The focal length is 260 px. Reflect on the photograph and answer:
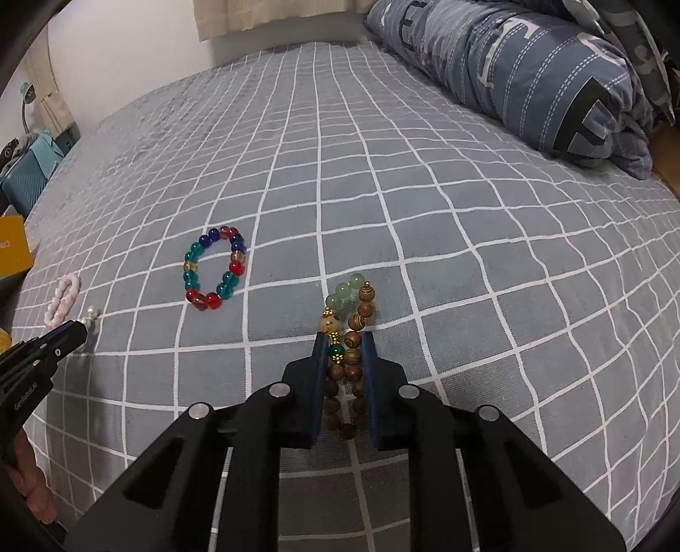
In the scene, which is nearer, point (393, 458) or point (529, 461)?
point (529, 461)

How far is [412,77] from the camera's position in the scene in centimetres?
50.1

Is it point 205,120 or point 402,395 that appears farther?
point 205,120

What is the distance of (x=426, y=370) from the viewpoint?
0.12 meters

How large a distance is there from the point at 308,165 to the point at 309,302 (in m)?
0.16

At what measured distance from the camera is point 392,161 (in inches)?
9.25

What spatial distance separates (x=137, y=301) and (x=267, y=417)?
0.18m

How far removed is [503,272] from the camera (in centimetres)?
14.8

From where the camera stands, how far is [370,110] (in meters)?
0.35

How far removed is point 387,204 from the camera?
0.19 m

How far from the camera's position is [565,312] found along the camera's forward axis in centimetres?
12.7

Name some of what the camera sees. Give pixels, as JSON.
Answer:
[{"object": "teal crate", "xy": [26, 178]}]

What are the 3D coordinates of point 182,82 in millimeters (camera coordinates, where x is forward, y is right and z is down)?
(633, -625, -736)

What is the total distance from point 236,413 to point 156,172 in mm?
413

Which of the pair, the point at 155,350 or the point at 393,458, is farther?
the point at 155,350

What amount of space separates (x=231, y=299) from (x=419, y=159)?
0.21 m

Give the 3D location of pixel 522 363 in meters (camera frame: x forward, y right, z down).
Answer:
(0.116, 0.097, 0.049)

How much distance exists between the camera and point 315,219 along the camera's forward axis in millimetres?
191
